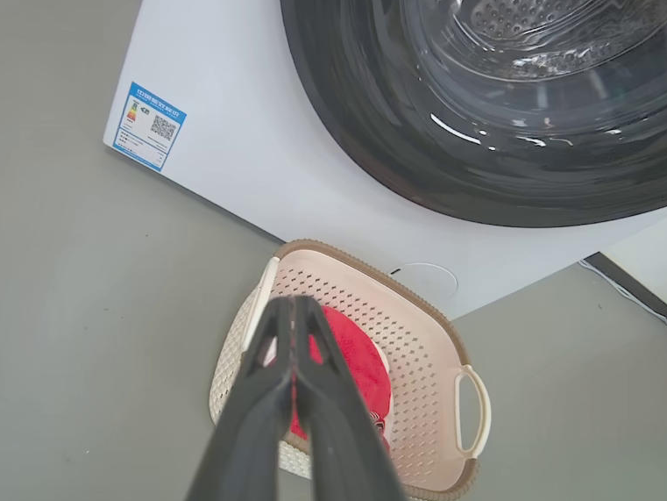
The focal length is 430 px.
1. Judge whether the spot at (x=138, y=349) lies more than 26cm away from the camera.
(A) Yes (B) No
A
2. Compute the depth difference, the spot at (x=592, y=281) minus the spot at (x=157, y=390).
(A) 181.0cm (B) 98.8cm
B
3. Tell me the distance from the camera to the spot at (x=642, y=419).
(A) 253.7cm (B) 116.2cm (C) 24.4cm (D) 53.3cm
B
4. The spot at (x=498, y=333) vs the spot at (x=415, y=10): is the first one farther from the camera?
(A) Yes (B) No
A
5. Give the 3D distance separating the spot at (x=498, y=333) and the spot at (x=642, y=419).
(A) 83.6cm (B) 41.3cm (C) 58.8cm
C
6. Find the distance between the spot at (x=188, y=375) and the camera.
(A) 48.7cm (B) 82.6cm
A
